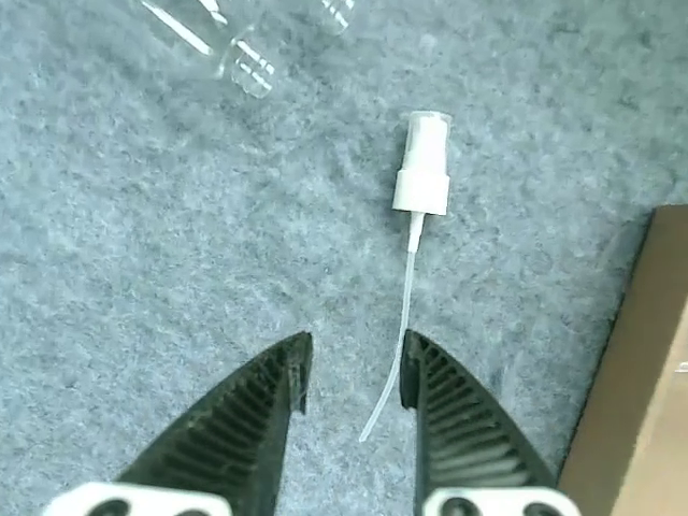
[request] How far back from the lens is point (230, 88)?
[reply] I'd estimate 8.2 in.
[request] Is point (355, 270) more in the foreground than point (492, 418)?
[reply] No
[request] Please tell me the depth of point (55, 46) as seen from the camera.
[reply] About 8.1 in.
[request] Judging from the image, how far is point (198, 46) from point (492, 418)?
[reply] It's about 7.4 in.
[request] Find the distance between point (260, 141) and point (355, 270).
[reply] I'd say 2.8 in.
